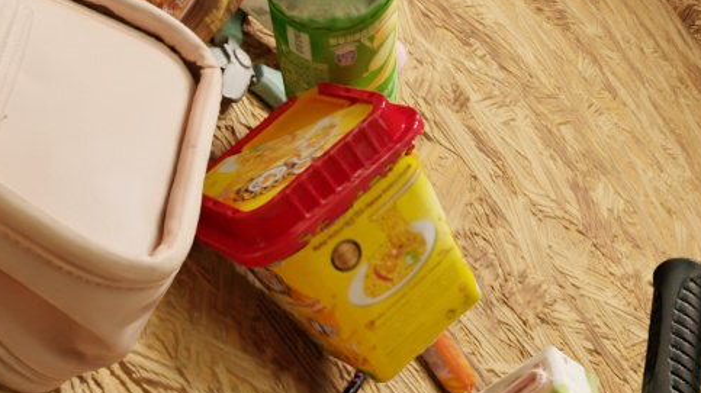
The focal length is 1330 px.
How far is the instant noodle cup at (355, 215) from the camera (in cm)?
69.2
